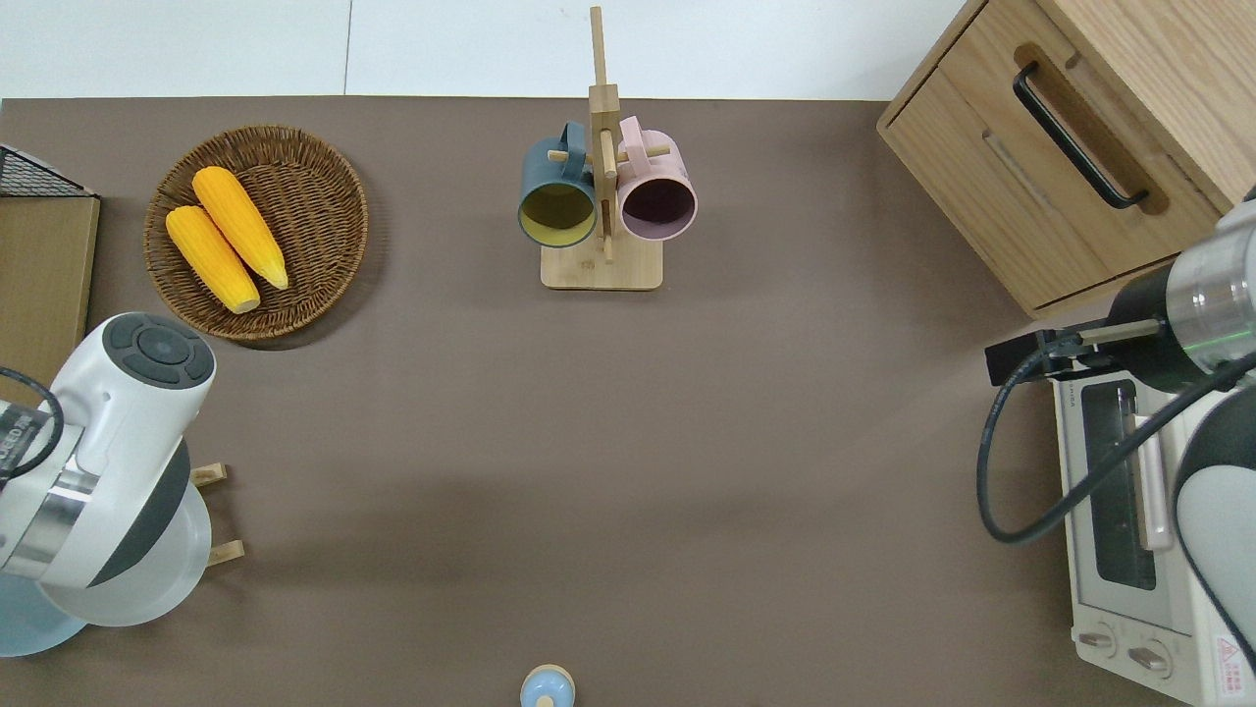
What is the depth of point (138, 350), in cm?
44.7
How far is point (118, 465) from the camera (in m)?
0.428
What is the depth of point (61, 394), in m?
0.456
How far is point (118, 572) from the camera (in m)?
0.439
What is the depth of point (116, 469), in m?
0.427
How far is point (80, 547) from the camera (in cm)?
41.1
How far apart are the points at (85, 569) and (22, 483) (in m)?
0.064
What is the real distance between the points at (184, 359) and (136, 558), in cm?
13.2
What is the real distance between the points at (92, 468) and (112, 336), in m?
0.086
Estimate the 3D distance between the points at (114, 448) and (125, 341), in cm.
7.0
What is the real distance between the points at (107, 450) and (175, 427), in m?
0.042
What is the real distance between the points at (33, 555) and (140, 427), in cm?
8.8
